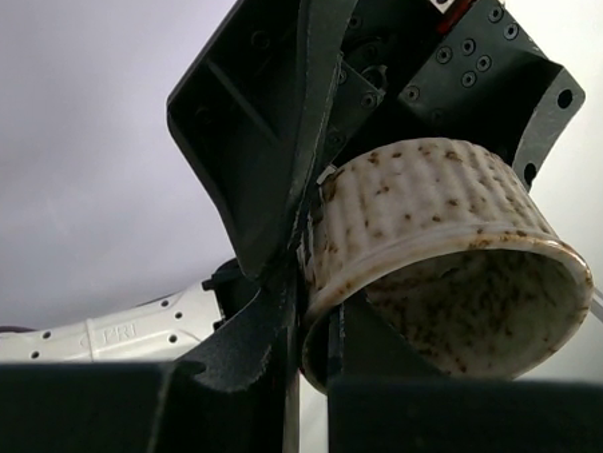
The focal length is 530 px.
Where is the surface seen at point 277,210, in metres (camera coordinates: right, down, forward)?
(-0.005, -0.004, 0.121)

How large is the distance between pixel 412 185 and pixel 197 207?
2.311 feet

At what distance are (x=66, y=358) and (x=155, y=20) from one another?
15.23 inches

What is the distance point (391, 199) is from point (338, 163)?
0.334 feet

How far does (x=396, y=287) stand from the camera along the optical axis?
156mm

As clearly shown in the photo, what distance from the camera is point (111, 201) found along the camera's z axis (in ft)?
2.441

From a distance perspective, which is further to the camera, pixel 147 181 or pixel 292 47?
pixel 147 181

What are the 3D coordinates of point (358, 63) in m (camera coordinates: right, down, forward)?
(0.022, -0.061, 0.192)

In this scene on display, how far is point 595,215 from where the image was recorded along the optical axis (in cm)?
122.0

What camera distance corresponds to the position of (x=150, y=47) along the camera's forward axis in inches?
25.02

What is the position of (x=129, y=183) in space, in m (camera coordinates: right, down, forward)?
(-0.235, -0.059, 0.736)

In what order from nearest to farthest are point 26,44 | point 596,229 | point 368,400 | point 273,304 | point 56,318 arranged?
point 368,400 → point 273,304 → point 26,44 → point 56,318 → point 596,229

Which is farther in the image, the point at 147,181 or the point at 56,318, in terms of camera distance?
the point at 56,318

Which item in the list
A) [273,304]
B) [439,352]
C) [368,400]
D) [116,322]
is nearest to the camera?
[368,400]

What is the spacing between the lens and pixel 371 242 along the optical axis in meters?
0.104

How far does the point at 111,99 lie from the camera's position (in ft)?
2.166

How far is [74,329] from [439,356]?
0.426 metres

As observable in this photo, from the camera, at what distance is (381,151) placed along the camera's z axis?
123mm

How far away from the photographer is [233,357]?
0.081 metres

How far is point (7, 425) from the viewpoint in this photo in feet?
0.112

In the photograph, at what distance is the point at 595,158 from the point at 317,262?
3.869 feet

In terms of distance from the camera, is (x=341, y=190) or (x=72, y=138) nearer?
(x=341, y=190)

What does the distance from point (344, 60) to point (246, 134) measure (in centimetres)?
6.2
